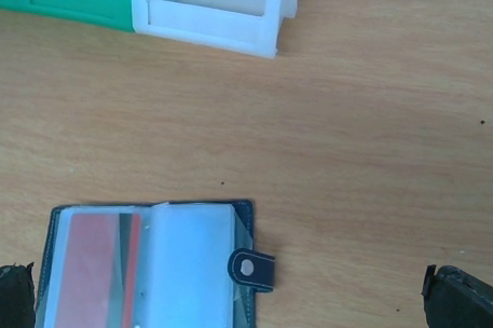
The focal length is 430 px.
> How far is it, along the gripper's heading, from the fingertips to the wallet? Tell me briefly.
14.7 centimetres from the fingertips.
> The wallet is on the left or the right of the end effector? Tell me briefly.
The answer is left.
